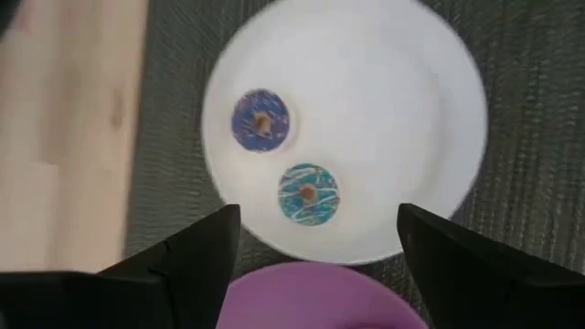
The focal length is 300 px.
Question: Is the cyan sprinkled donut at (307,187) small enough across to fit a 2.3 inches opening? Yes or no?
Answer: yes

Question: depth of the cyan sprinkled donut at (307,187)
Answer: From the lens, the cyan sprinkled donut at (307,187) is about 8.4 inches away.

